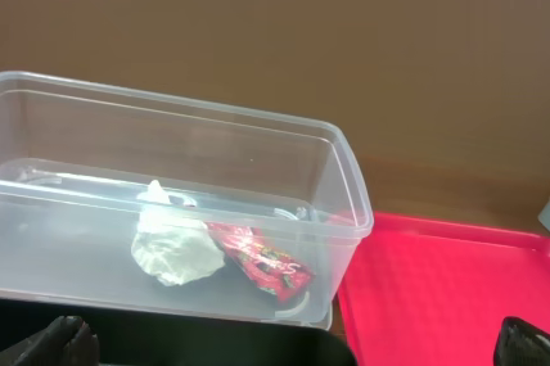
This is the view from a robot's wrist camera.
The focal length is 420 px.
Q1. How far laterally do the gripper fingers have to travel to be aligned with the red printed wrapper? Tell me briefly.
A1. Something like 0.013 m left.

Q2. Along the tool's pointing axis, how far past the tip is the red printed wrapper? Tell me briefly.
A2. Something like 0.156 m.

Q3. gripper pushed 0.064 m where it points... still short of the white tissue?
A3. Yes

